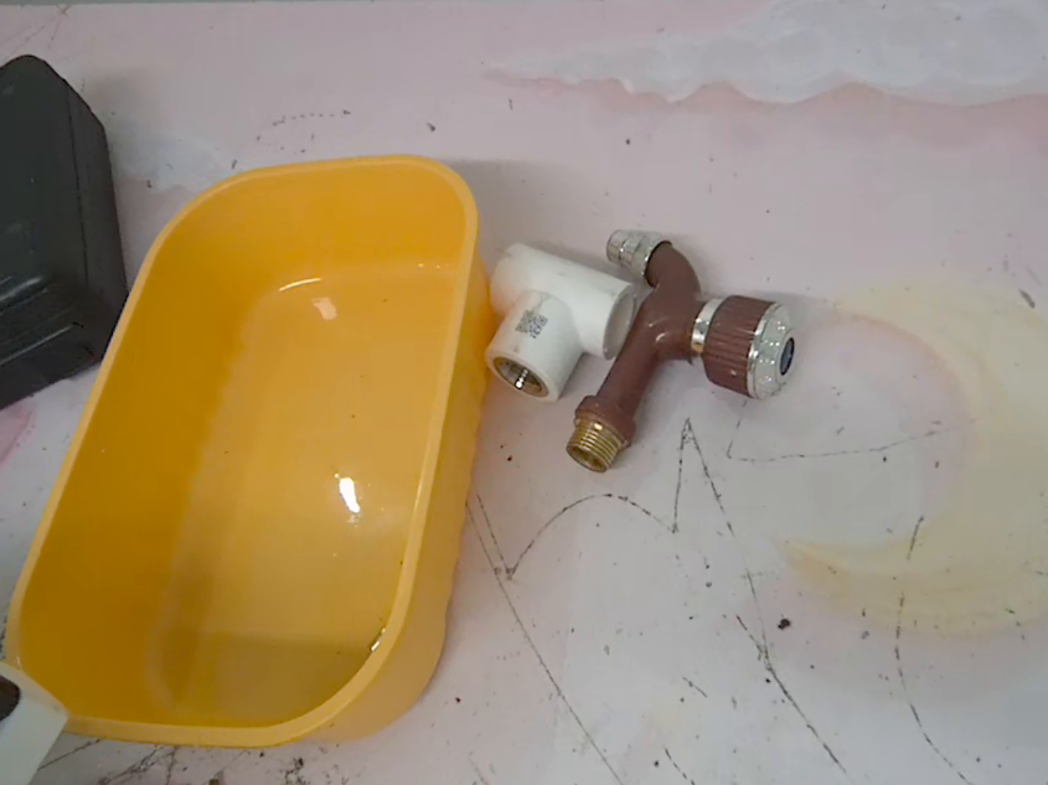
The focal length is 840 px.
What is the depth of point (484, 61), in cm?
50.4
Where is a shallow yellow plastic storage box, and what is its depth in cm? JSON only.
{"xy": [236, 577], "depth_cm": 37.7}
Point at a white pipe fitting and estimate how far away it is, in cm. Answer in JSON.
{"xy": [567, 309], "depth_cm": 36.7}
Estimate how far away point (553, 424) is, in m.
0.382
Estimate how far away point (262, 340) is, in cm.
43.4
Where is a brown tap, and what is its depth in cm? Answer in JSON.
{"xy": [724, 329], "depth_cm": 34.4}
